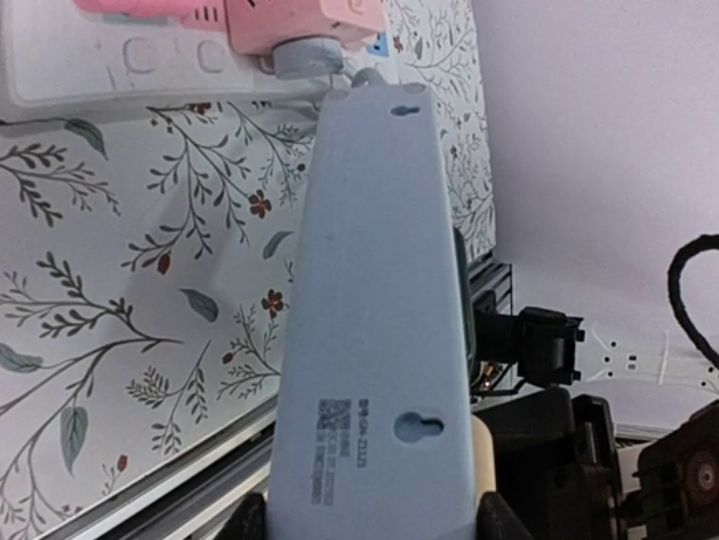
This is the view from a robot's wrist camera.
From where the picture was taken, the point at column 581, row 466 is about 147 millimeters away.
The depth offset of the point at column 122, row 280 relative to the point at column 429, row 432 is 110 millimeters.
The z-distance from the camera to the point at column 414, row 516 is 82 millimeters.
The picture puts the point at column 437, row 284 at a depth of 116 millimeters.
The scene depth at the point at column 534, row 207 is 708 millimeters.
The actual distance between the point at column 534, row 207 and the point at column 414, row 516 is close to 698 millimeters.
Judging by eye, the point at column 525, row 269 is 747 millimeters from the camera.
